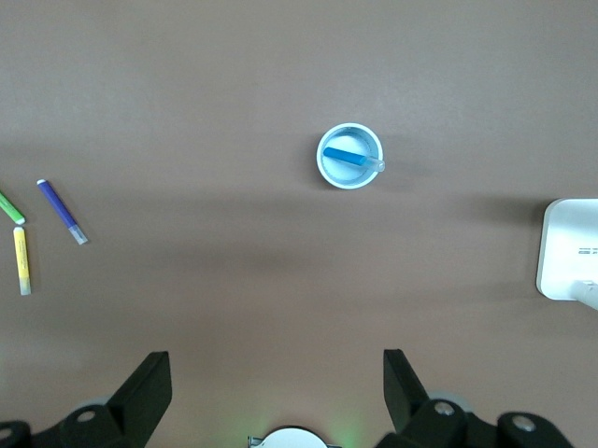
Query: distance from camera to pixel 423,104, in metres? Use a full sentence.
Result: In this image, the depth of pixel 423,104 is roughly 0.564 m.
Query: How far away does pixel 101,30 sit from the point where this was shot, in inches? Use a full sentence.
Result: In this image, the depth of pixel 101,30 is roughly 22.8 in.
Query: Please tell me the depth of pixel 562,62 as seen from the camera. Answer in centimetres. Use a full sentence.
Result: Pixel 562,62 appears at a camera distance of 53.5 cm.
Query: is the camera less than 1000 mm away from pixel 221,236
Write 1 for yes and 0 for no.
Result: 1
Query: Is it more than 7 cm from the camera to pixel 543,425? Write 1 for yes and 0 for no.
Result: 1
